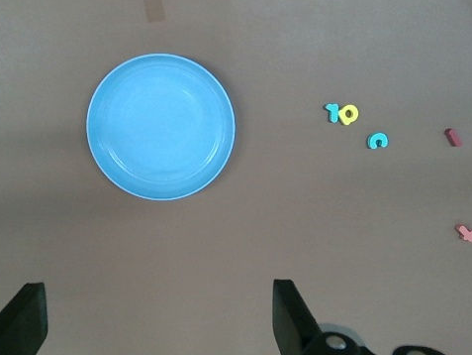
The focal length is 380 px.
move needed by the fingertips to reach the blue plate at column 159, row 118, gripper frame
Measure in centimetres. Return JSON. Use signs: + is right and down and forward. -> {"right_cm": -2.6, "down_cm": -6.6, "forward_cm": 36.9}
